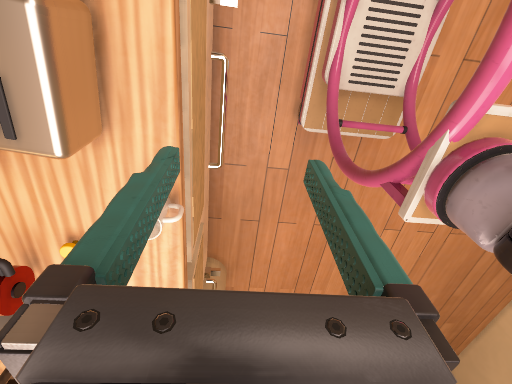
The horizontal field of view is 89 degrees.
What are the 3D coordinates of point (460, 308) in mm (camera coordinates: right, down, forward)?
(1911, 1089, 2417)

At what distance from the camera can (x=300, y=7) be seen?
117.2 centimetres

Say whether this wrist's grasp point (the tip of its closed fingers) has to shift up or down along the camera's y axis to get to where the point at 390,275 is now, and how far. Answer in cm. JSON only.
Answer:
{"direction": "down", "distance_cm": 4.5}

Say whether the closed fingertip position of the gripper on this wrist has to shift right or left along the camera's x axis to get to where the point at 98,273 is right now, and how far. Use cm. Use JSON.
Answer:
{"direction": "left", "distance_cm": 3.8}

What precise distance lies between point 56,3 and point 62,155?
19.9 centimetres

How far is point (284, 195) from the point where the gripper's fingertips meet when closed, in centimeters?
153.5

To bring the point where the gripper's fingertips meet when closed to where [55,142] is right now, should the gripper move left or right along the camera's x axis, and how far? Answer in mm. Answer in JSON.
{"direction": "left", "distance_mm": 288}

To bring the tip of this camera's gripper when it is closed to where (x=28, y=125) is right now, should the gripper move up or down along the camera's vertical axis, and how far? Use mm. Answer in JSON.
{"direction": "up", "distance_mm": 77}

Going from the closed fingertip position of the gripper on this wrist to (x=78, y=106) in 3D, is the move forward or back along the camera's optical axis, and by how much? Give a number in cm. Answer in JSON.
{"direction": "forward", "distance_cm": 23.5}

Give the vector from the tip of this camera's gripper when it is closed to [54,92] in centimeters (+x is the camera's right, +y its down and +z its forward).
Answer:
(-26.6, -11.8, 18.4)

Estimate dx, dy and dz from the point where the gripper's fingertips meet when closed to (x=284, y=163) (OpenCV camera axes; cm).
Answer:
(18.1, -15.6, 140.3)

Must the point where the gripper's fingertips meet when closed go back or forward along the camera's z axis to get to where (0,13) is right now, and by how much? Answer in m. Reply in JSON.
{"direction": "forward", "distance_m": 0.132}

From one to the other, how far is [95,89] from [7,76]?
0.401 ft

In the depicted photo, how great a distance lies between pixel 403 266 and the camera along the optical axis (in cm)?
208.8

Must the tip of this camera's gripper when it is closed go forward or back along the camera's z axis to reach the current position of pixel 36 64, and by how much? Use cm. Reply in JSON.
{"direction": "forward", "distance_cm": 16.0}

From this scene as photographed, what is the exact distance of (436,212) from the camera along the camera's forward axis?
0.493m

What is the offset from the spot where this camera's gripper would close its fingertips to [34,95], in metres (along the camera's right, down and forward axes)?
(-0.289, -0.112, 0.179)

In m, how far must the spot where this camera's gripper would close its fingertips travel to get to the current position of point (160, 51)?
0.382

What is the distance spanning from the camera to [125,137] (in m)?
0.512

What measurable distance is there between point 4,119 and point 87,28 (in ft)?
0.584
